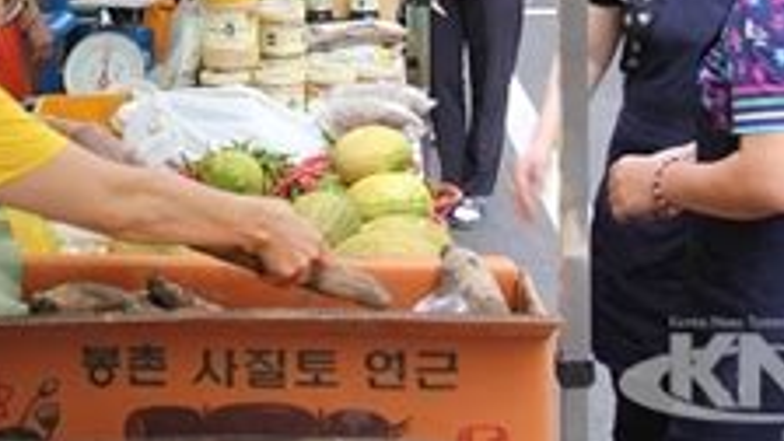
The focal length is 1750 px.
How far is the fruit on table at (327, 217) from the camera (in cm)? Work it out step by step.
Endpoints: (308, 191), (350, 235)
Real span ≈ 10.8 cm
Span in pixels = √((350 - 308)² + (235 - 191)²) = 61 px
Distance = focal length · real span / span in pixels = 1750 · 10.8 / 61 = 309.8 cm
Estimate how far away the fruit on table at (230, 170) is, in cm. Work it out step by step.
Endpoints: (192, 168), (268, 183)
Real span ≈ 15.0 cm
Span in pixels = √((268 - 192)² + (183 - 168)²) = 77 px
Distance = focal length · real span / span in pixels = 1750 · 15.0 / 77 = 340.9 cm
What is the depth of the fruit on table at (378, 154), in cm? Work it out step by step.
Endpoints: (329, 160), (411, 142)
Real span ≈ 16.5 cm
Span in pixels = √((411 - 329)² + (160 - 142)²) = 84 px
Distance = focal length · real span / span in pixels = 1750 · 16.5 / 84 = 343.8 cm
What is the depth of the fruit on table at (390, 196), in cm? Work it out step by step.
Endpoints: (349, 198), (431, 191)
Real span ≈ 14.9 cm
Span in pixels = √((431 - 349)² + (198 - 191)²) = 82 px
Distance = focal length · real span / span in pixels = 1750 · 14.9 / 82 = 318.0 cm
